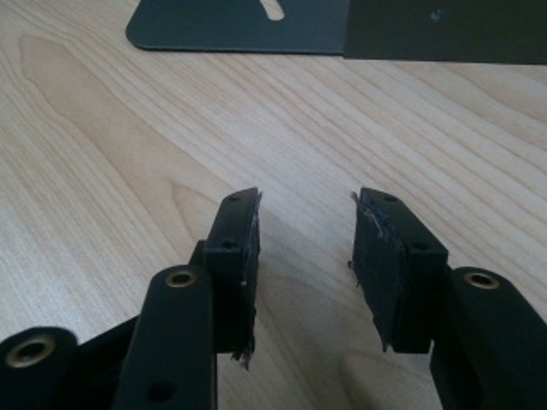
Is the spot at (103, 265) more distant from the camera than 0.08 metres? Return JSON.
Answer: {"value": true}
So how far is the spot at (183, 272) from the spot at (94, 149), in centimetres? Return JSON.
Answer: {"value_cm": 9.2}
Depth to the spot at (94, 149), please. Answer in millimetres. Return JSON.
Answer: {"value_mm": 139}
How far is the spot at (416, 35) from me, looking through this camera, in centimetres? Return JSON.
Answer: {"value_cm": 14.5}
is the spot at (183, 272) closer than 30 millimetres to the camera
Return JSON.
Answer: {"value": false}
